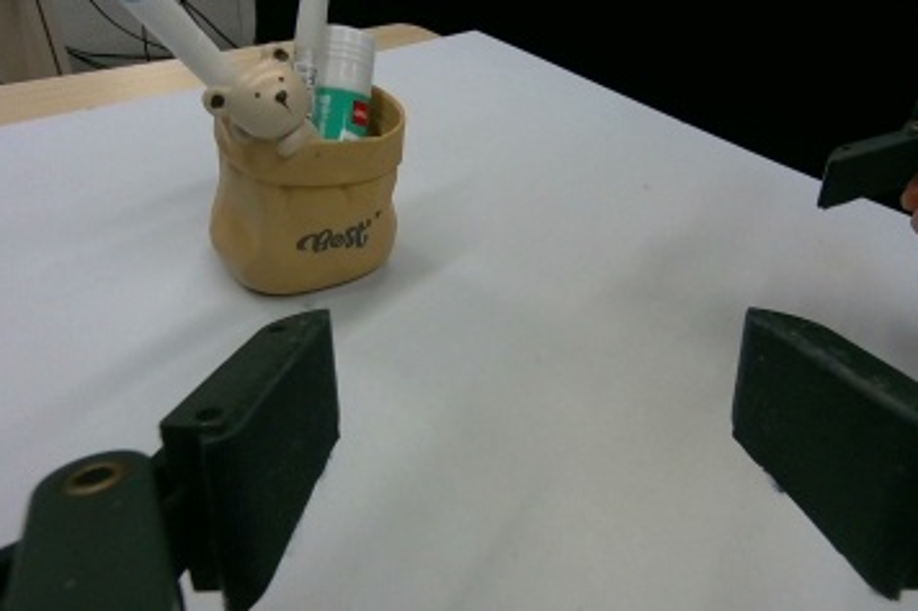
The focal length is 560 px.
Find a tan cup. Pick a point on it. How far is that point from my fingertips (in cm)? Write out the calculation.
Where the fingertips would meet: pixel (539, 339), depth ≈ 11.4 cm
Tan cup: pixel (305, 217), depth ≈ 22.9 cm
Forward = object depth - fingertip depth = 22.9 - 11.4 = 11.5 cm
Right of the fingertips ≈ -8.6 cm
Down from the fingertips ≈ -4.2 cm
Total distance = √(forward² + right² + down²) = √(11.5² + (-8.6)² + (-4.2)²) = 15.0 cm
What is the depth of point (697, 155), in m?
0.475
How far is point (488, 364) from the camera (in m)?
0.252
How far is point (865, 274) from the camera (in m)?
0.380
